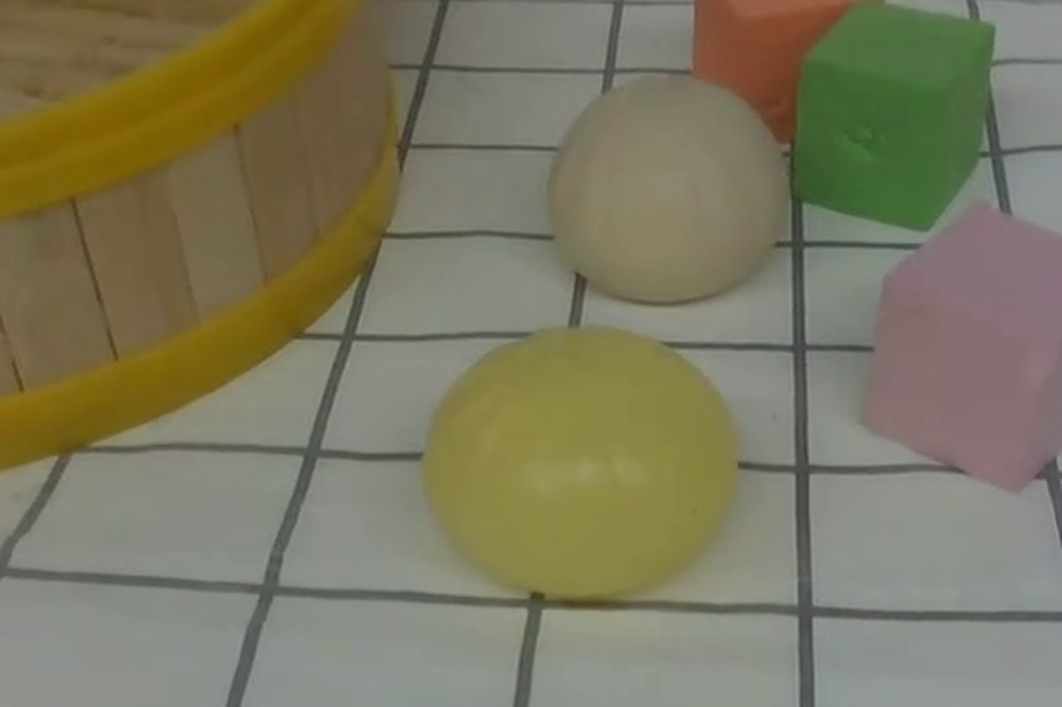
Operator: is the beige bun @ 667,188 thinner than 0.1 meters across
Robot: Yes
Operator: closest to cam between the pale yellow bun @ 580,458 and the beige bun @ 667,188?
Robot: pale yellow bun
